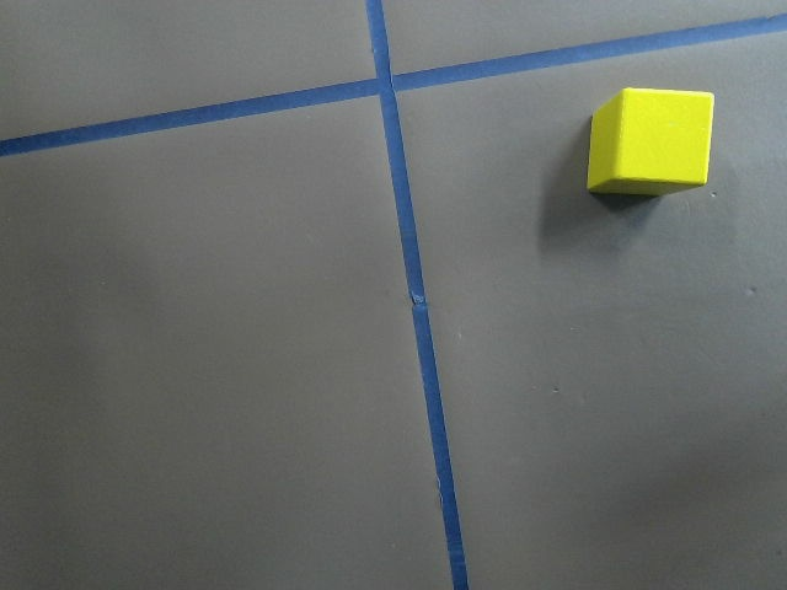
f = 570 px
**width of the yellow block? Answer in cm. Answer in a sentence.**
It measures about 6.5 centimeters.

